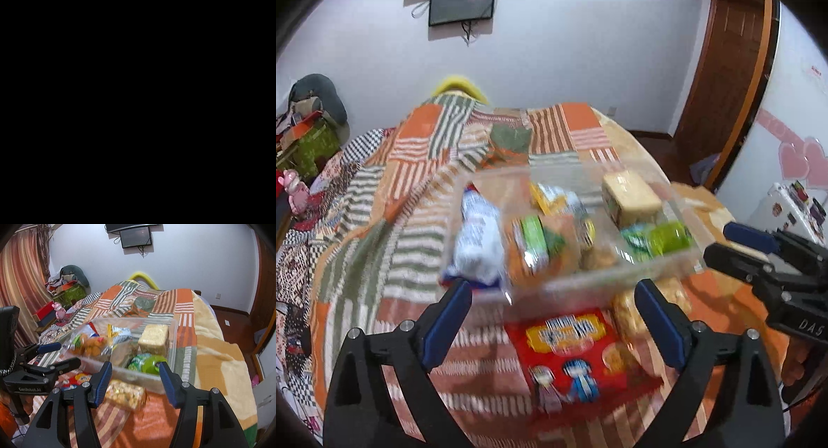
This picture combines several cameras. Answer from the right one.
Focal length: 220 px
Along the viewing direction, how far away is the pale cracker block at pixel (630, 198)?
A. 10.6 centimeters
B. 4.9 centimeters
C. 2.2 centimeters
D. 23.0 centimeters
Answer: D.
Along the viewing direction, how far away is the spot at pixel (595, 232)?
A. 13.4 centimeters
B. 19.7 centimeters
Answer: B.
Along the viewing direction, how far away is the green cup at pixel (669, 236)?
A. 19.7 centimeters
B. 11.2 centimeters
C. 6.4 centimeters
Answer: A.
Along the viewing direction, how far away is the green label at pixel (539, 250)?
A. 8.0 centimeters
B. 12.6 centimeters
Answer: B.
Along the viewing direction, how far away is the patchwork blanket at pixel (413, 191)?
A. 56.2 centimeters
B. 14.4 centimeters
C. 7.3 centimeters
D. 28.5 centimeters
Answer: D.
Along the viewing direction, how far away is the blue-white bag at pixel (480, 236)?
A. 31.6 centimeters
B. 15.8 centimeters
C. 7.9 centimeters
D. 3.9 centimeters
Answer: B.
